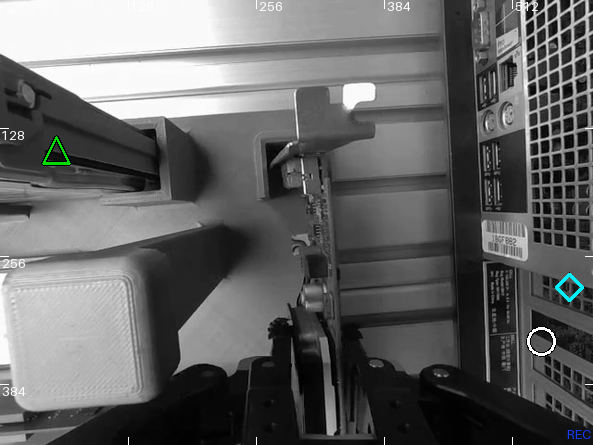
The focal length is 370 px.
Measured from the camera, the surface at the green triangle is 9.0cm away.
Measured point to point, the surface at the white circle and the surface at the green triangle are 22.4cm apart.
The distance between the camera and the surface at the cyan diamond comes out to 16.5cm.
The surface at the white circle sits 18.6cm from the camera.
